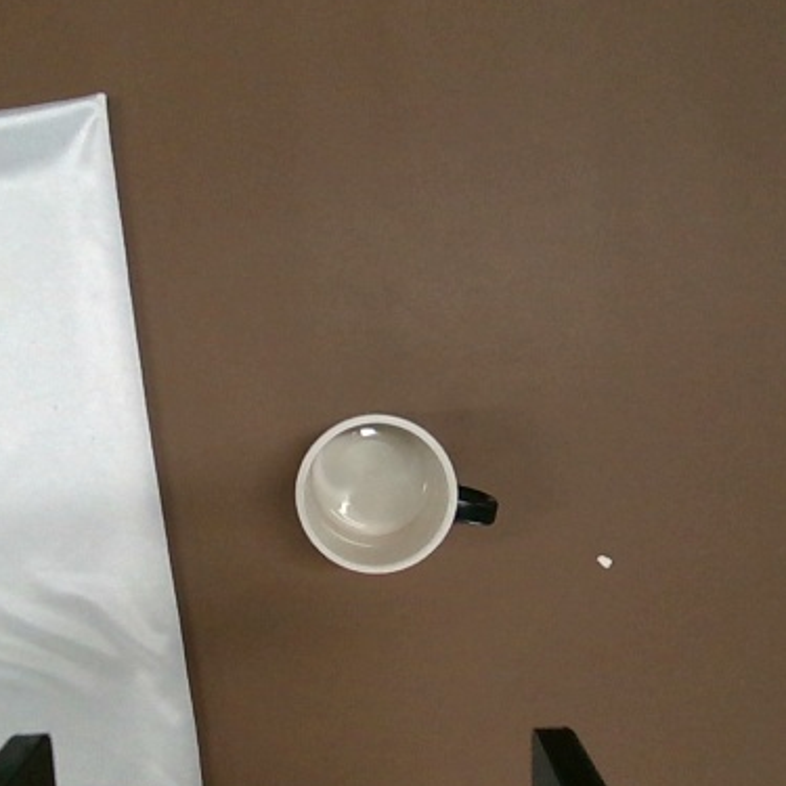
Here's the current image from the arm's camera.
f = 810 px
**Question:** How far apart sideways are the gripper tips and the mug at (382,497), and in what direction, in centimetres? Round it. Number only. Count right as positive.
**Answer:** 4

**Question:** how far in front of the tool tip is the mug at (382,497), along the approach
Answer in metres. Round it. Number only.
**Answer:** 0.40

